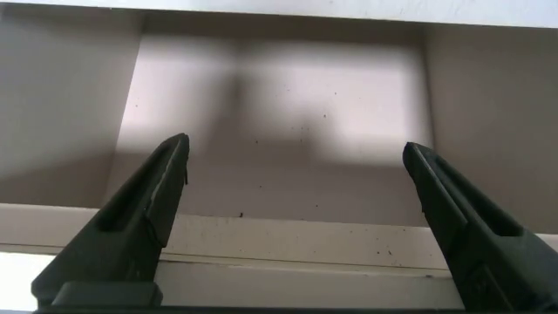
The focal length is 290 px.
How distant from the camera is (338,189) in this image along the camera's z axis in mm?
287

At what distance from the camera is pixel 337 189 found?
0.287 meters
